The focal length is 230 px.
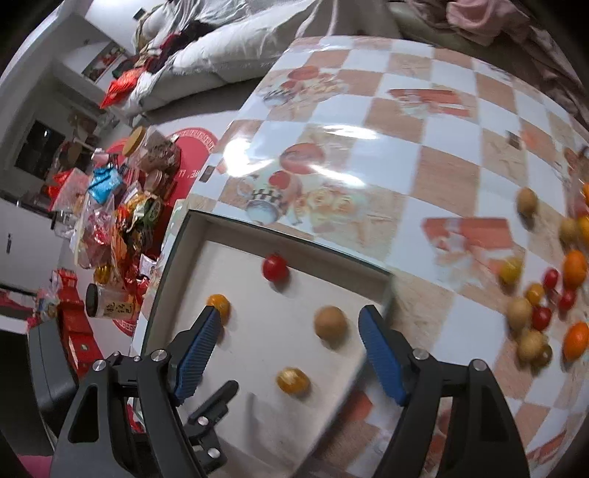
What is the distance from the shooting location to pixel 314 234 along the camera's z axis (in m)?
0.201

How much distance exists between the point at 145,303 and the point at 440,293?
0.352 metres

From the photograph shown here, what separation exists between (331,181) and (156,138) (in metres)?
0.665

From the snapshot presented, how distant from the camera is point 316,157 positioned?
219mm

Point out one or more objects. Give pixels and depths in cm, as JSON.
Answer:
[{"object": "glossy orange-and-white checkered cloth", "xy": [405, 146], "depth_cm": 18.5}, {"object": "brown fruit", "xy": [330, 324], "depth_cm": 15.4}]

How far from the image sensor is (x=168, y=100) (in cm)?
140.0

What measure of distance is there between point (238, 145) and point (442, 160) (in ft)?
0.794

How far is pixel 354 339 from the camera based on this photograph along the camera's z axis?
164mm

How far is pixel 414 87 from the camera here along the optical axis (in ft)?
0.634

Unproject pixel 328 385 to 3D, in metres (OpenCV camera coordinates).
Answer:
(0.033, 0.110, 0.160)

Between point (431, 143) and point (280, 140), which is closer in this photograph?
point (431, 143)

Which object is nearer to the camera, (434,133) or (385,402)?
(385,402)

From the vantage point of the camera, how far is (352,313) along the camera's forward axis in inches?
6.70

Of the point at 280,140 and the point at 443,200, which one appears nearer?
the point at 443,200

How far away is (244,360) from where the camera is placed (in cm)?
19.2

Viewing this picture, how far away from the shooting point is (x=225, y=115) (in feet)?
3.934

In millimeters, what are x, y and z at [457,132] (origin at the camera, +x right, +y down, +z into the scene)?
(176, -124, 163)

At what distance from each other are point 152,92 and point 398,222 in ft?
6.672
